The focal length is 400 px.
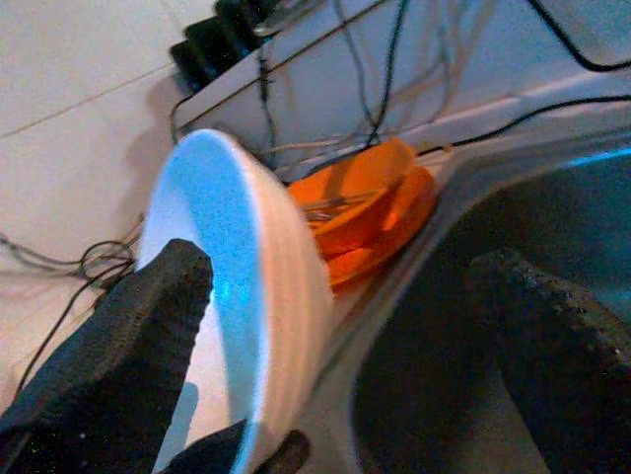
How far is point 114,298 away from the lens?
2.85 inches

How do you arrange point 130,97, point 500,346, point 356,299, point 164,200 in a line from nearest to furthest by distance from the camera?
1. point 500,346
2. point 164,200
3. point 356,299
4. point 130,97

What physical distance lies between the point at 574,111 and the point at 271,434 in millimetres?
431

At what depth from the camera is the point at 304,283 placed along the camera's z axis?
13.2 cm

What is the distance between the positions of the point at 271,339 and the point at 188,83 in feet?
2.852

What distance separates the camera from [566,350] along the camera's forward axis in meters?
0.068

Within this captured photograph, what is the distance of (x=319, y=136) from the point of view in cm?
62.3

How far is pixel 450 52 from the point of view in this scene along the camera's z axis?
0.432 m

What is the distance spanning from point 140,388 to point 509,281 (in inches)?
2.96

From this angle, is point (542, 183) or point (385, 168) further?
point (385, 168)

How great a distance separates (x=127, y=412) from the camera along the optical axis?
63 mm

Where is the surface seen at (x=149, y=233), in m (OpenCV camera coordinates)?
(-0.100, 0.002, 0.244)

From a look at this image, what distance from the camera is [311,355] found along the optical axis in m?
0.132

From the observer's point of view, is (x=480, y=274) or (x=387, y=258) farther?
(x=387, y=258)

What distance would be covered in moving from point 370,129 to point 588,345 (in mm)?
505

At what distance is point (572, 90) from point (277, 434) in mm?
428

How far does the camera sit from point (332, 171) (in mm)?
492

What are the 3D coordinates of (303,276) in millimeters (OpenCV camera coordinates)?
(-2, 16, 132)

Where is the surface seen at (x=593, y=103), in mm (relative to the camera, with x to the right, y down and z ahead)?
(276, -123, 377)

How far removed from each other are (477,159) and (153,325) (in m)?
0.439

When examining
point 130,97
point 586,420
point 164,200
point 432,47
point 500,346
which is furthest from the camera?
point 130,97

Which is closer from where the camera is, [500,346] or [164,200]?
[500,346]

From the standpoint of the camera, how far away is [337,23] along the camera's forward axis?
491 millimetres
